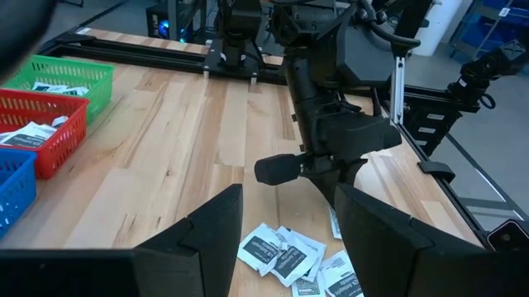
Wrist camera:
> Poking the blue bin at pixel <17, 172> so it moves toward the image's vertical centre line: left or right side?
left
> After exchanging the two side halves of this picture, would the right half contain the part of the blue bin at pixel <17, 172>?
yes
